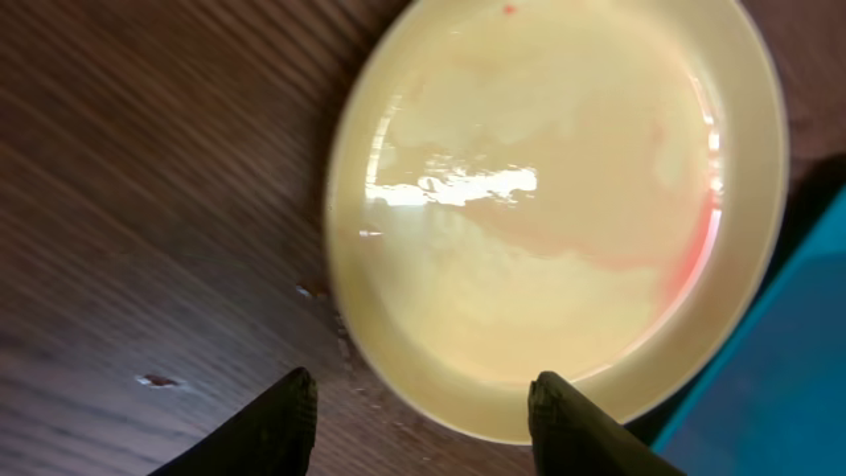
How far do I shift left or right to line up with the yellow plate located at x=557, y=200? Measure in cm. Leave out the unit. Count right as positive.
5.6
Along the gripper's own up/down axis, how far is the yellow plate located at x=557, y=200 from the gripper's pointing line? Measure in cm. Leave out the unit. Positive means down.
-0.7
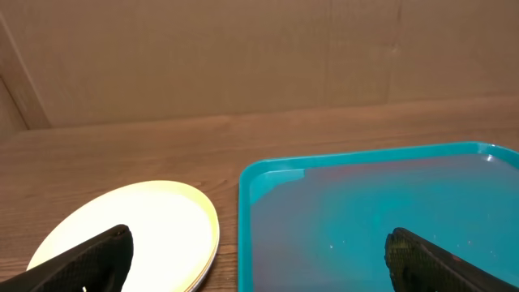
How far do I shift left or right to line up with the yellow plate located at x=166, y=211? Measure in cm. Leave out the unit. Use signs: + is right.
-12.1
